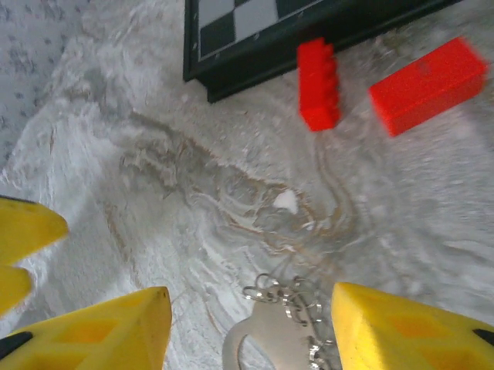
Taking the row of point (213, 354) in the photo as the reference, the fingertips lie above it.
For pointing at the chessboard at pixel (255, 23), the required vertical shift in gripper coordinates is up.
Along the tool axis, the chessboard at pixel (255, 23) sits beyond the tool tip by 22.5 centimetres.
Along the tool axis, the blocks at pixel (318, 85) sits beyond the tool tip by 16.2 centimetres.
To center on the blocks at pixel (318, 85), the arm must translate right.
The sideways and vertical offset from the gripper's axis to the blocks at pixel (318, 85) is 5.1 centimetres right and 4.4 centimetres up.
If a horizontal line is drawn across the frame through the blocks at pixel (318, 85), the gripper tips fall below it.
